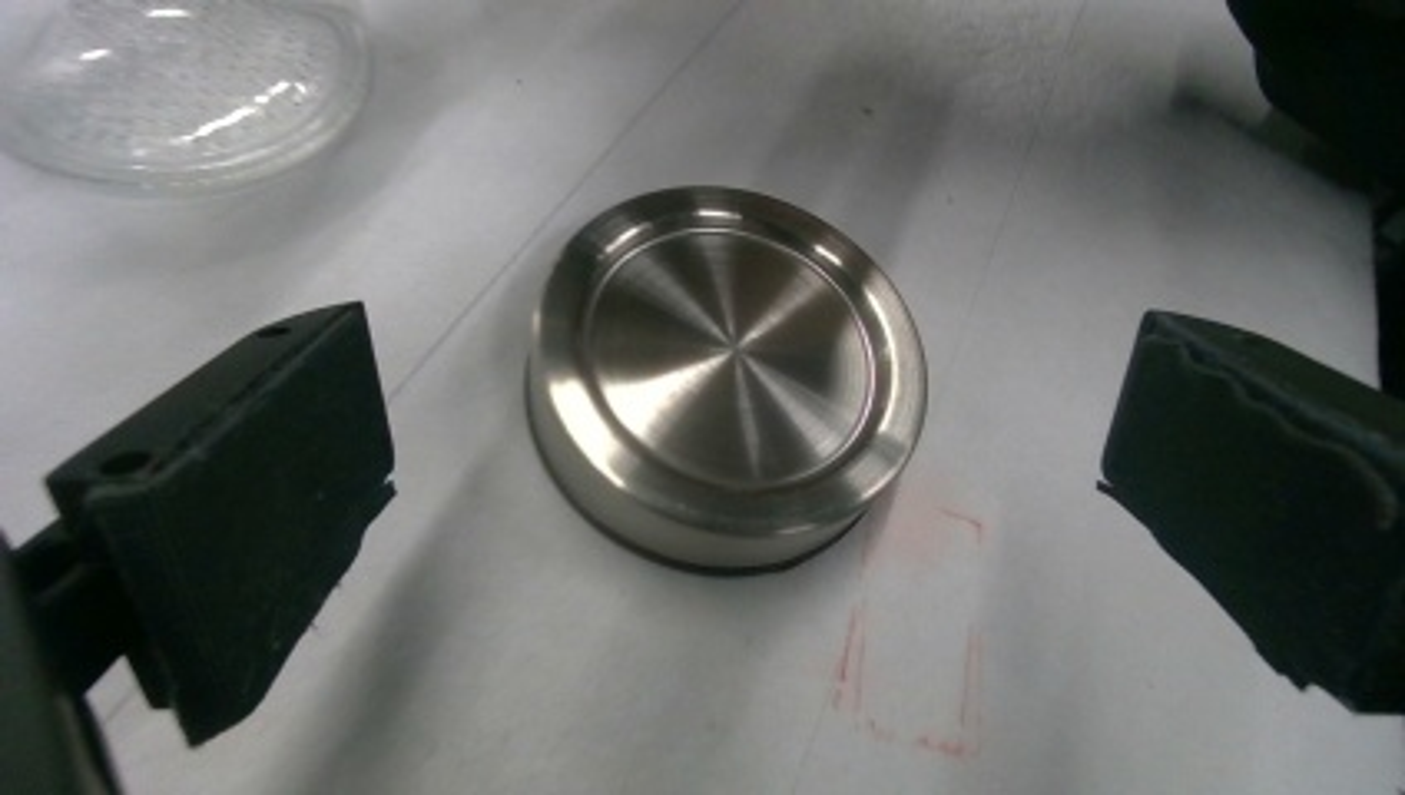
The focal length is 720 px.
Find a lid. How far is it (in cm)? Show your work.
Position in the image: (724, 379)
Opposite edges: (533, 332), (919, 429)
Size in pixels = sqrt((919 - 533)^2 + (429 - 332)^2) = 398 px
True size: about 6.9 cm
Distance = focal length * true size / size in pixels = 720 * 6.9 / 398 = 12.5 cm
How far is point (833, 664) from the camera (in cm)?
12.3
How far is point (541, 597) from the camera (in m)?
0.12
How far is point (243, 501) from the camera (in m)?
0.06
